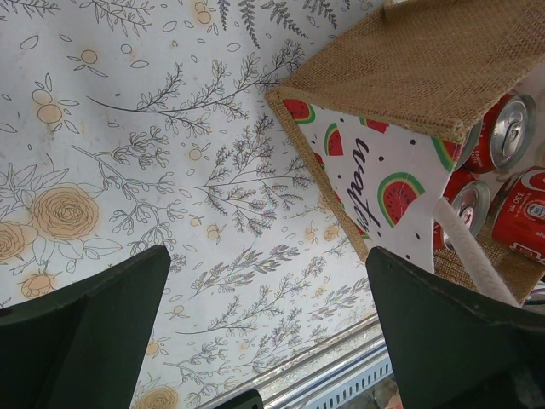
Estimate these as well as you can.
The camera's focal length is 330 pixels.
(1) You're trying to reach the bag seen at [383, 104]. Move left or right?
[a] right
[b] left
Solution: [a]
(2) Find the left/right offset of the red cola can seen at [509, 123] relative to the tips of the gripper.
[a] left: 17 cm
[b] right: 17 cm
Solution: [b]
